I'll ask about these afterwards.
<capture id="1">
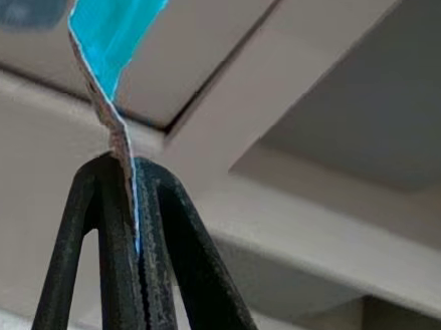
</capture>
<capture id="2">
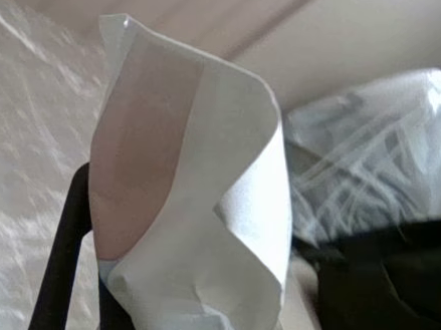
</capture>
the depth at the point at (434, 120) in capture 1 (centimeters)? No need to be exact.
around 62 centimeters
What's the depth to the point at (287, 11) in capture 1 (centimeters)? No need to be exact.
around 37 centimeters
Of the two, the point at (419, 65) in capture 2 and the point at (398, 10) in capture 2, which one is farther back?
the point at (419, 65) in capture 2
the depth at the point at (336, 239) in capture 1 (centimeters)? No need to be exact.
around 68 centimeters
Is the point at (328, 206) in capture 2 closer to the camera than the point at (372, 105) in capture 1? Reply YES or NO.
NO
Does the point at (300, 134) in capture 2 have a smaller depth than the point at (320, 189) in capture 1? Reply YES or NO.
NO
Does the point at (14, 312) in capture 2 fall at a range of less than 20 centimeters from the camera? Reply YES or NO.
NO
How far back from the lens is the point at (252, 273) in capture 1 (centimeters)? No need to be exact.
around 94 centimeters
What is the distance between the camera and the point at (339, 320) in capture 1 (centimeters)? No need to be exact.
around 112 centimeters
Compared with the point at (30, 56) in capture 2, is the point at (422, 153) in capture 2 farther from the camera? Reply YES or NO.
YES
